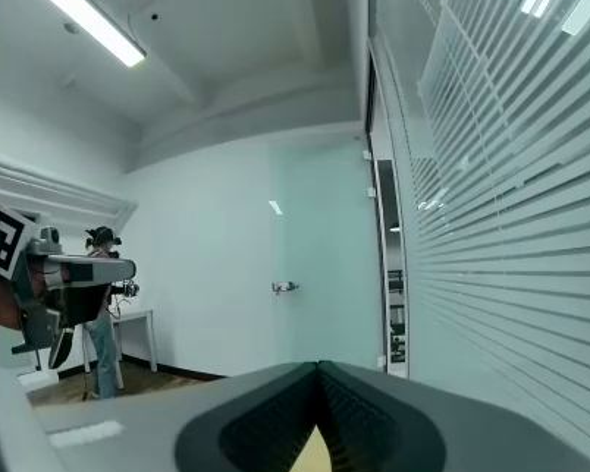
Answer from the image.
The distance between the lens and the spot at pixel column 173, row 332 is 219.3 cm.
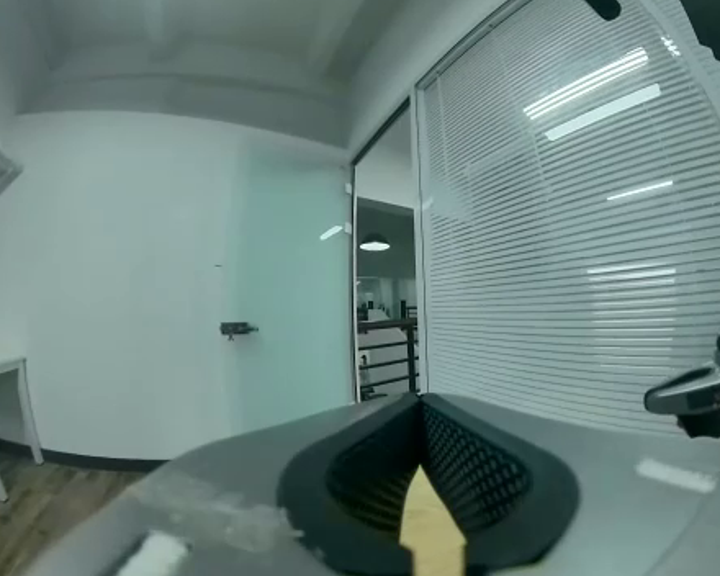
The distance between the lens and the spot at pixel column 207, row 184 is 160.6 cm.
